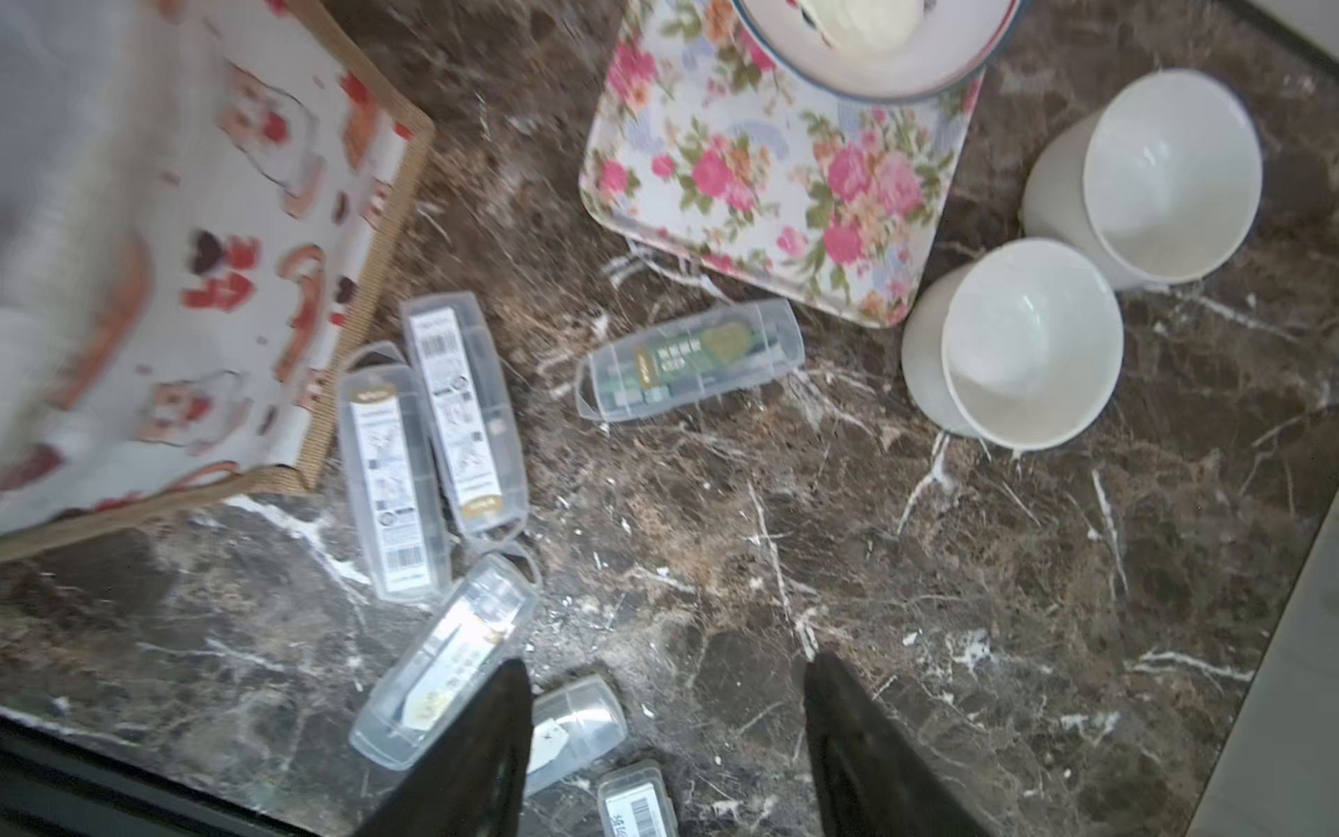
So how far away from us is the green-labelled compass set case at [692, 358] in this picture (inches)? 11.0 in
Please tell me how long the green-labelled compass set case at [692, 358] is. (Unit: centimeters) 14.2 cm
